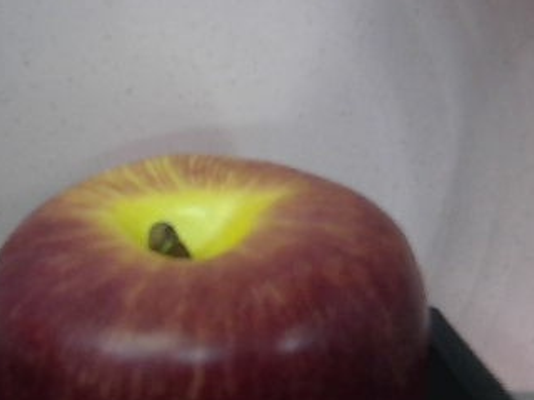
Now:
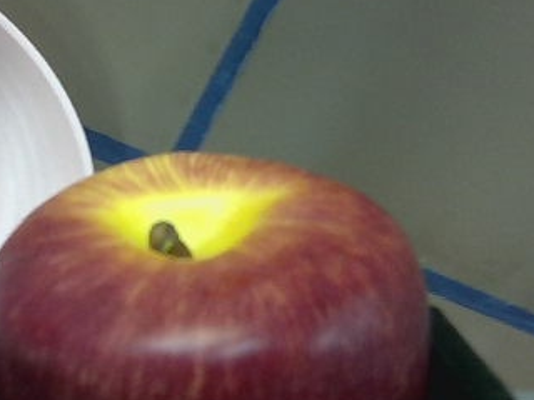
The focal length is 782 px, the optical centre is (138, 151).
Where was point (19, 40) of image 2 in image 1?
out of view
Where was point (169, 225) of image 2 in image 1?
moved
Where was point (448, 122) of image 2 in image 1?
out of view
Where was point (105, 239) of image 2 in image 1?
moved
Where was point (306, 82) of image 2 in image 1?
out of view
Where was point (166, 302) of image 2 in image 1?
moved
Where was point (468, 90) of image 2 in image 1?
out of view
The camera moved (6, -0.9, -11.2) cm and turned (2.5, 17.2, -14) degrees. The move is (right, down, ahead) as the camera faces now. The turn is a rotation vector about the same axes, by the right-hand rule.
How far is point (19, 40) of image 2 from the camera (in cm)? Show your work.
Match in image 1: out of view, so can't triangulate
Depth ~ 24.9 cm
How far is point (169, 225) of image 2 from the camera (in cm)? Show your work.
Match in image 1: it moved, so can't triangulate
Depth ~ 13.0 cm
